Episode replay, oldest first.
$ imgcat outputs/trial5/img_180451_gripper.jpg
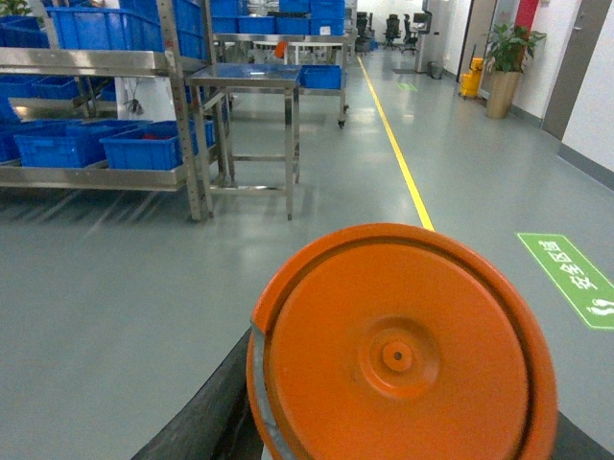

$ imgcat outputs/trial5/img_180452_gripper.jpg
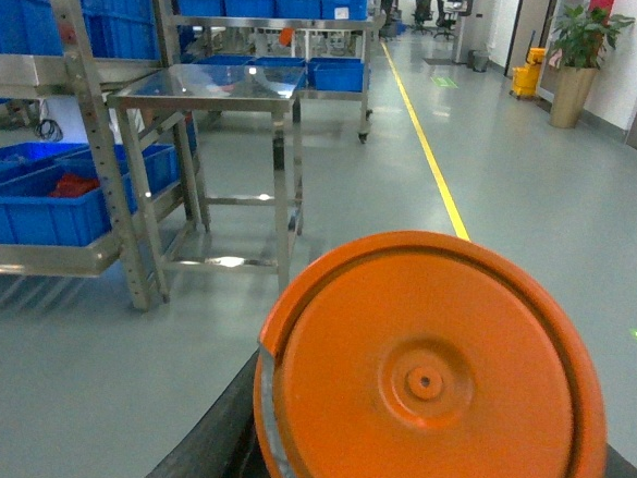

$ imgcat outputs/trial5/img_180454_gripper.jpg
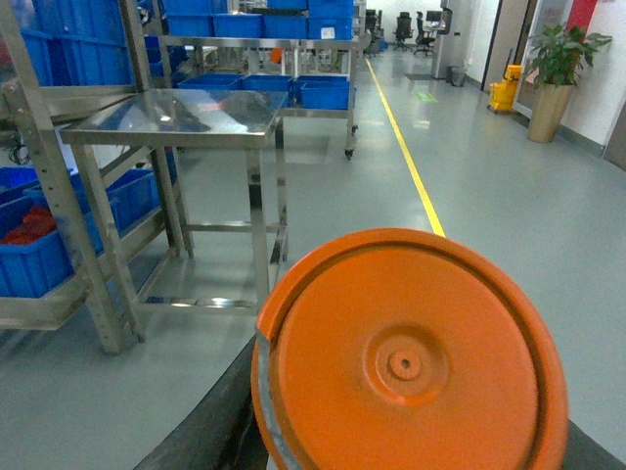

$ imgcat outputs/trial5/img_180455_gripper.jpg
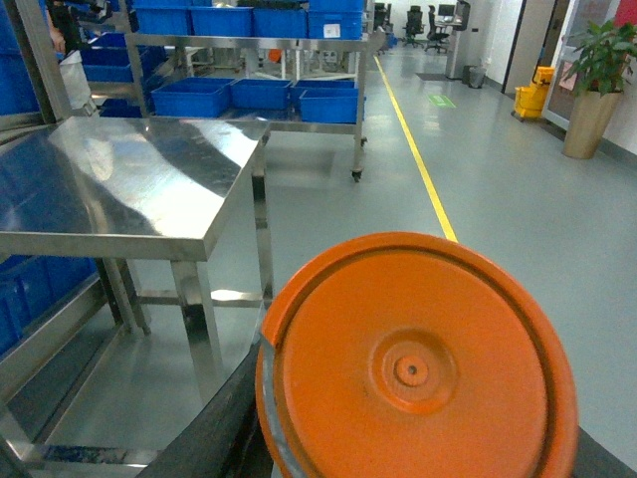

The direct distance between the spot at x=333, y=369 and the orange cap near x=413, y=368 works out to 13mm.
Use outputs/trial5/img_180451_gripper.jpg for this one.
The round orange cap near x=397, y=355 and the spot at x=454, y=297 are 14mm apart.
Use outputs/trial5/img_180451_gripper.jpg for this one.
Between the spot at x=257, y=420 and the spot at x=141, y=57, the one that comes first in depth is the spot at x=257, y=420.
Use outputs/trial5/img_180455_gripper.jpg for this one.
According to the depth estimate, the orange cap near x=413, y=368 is 67mm from the camera.
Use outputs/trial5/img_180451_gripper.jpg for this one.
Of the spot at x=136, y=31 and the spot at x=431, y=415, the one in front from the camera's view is the spot at x=431, y=415.
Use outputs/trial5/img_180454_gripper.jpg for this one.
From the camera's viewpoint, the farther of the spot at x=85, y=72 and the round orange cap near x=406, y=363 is the spot at x=85, y=72.
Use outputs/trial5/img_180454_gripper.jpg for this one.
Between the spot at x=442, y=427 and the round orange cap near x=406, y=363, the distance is 12mm.
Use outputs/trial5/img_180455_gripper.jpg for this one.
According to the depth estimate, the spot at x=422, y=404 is 66mm from the camera.
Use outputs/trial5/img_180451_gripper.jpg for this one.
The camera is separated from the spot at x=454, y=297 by 66mm.
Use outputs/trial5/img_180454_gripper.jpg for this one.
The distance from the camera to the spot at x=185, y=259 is 1910mm.
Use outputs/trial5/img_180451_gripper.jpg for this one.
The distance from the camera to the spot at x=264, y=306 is 70mm.
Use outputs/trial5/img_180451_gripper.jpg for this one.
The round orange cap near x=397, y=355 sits 67mm from the camera.
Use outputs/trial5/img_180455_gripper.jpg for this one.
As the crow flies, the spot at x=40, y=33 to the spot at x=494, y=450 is 1263mm.
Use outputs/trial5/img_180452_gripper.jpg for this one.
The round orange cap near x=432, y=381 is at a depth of 66mm.
